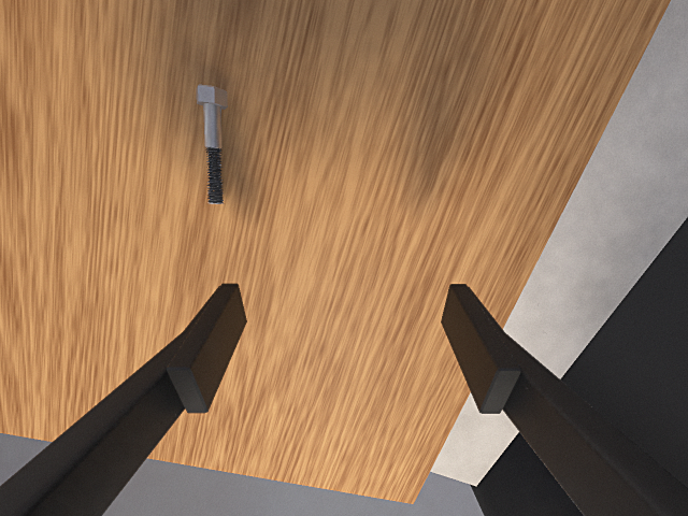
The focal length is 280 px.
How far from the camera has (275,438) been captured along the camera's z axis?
0.648ft

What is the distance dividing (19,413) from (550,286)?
355 millimetres

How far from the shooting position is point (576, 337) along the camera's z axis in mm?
187

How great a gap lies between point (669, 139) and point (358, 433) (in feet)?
0.858

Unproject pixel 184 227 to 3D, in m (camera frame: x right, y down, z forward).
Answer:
(-0.089, -0.017, 0.153)

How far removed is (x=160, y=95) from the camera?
13.5cm

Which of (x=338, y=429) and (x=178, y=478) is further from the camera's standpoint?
(x=178, y=478)

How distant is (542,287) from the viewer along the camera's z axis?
175 millimetres

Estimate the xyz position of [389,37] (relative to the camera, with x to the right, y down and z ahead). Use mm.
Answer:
(22, -106, 133)

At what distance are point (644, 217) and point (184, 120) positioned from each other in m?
0.265

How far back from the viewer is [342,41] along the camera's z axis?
13.2cm

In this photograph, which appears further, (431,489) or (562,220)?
(431,489)

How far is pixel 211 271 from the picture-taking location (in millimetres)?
161

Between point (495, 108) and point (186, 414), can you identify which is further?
point (186, 414)

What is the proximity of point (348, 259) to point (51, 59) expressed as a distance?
0.563 ft

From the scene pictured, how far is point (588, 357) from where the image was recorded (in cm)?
41.0

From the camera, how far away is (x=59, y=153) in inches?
5.52
